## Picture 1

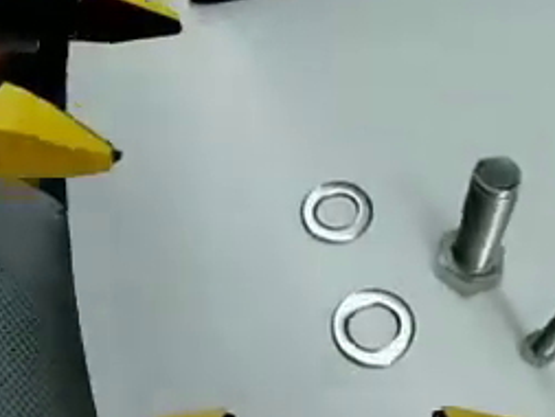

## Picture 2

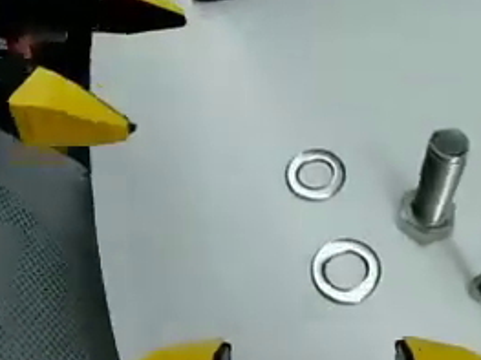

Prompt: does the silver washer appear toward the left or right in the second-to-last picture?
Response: right

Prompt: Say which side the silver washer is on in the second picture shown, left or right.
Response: right

